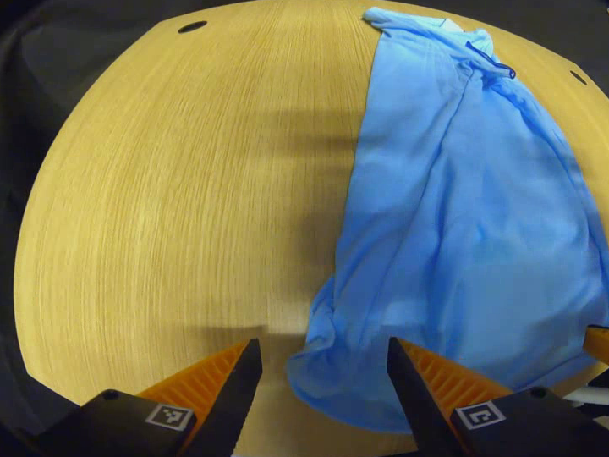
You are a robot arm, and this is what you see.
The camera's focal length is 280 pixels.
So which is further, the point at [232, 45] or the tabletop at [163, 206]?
point at [232, 45]
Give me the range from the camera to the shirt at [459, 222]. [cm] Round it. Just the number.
17
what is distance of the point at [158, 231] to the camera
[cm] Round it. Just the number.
19
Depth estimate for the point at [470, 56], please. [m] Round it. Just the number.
0.25
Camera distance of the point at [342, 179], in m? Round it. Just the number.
0.20
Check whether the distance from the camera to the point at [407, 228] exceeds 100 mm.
yes
